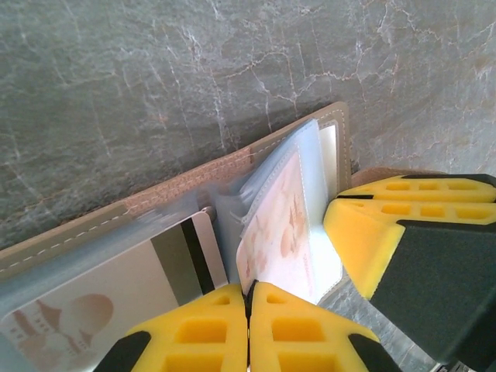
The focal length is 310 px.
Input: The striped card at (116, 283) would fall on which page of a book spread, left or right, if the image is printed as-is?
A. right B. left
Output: B
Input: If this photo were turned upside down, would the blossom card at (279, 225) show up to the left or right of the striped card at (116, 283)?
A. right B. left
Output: B
